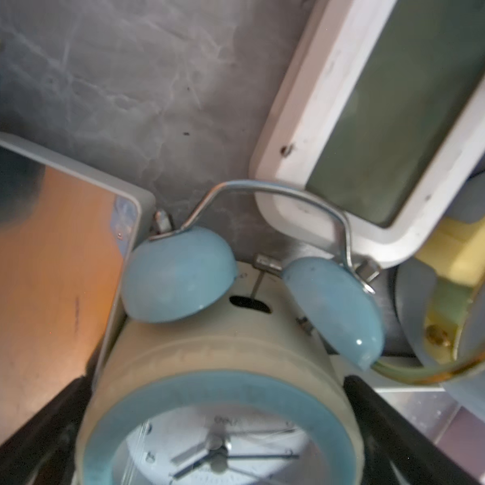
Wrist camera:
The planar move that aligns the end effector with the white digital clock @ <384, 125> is 4.3cm right and 8.1cm up.
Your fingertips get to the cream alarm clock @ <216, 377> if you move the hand 0.1cm left, 3.3cm up and 2.0cm back.
